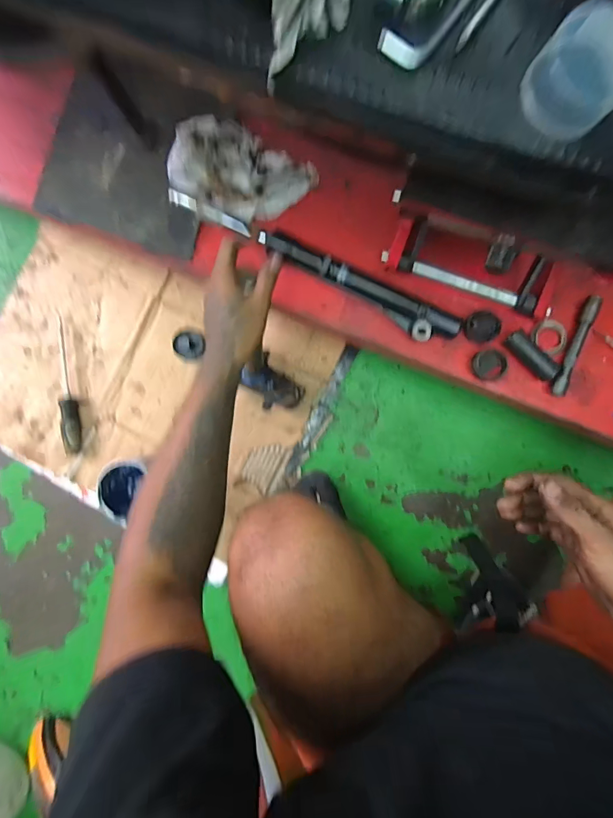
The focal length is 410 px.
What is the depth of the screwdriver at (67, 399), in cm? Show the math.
Edges: (61, 316), (71, 456)
Actual span across the view ≈ 25.9 cm
Apparent span = √((71 - 61)² + (456 - 316)²) = 140 px
Depth = focal length · actual span / apparent span = 410 · 25.9 / 140 = 75.8 cm
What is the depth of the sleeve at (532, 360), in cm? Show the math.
Edges: (508, 335), (555, 378)
Actual span across the view ≈ 8.9 cm
Apparent span = √((555 - 508)² + (378 - 335)²) = 64 px
Depth = focal length · actual span / apparent span = 410 · 8.9 / 64 = 57.0 cm
